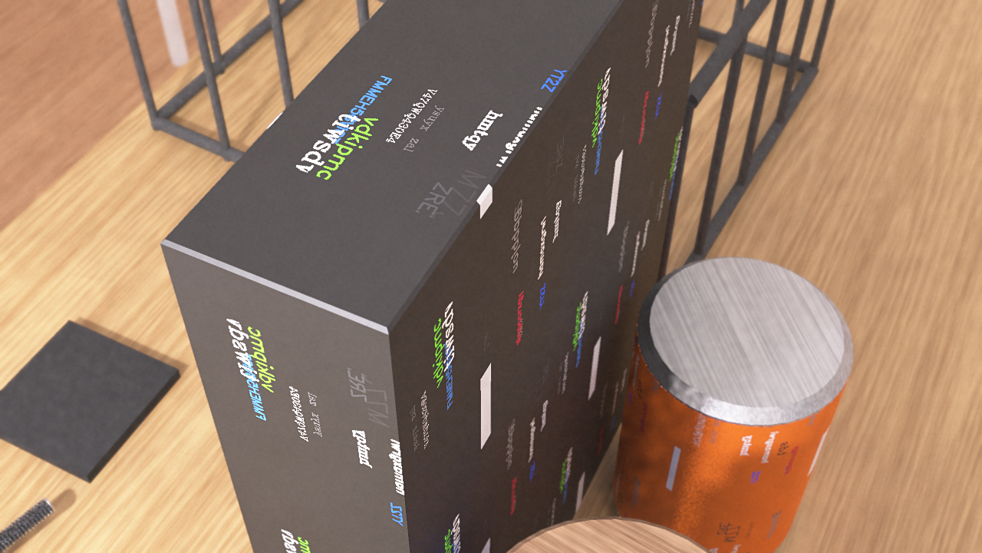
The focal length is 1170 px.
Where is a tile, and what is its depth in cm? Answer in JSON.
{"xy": [81, 399], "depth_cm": 50.9}
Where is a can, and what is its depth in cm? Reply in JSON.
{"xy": [729, 402], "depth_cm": 38.2}
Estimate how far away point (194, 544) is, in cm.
47.0
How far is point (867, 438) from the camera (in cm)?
50.5
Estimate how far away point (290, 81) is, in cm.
54.8
